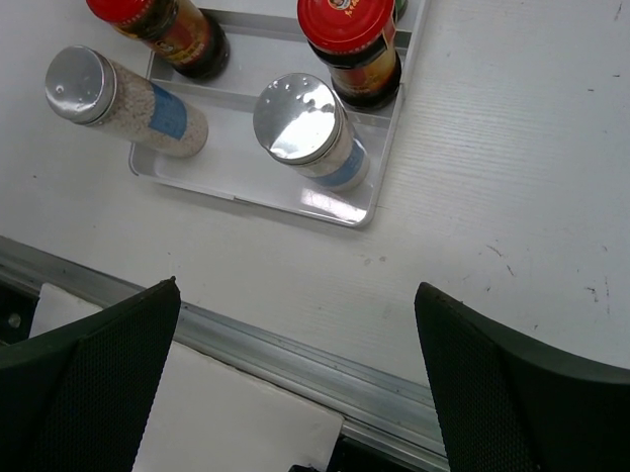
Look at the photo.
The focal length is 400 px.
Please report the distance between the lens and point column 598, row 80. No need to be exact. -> 14 inches
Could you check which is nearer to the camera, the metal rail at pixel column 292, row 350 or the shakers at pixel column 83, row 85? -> the shakers
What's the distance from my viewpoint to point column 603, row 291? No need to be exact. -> 13 inches
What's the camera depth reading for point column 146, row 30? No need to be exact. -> 13 inches
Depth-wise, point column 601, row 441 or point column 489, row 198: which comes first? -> point column 601, row 441
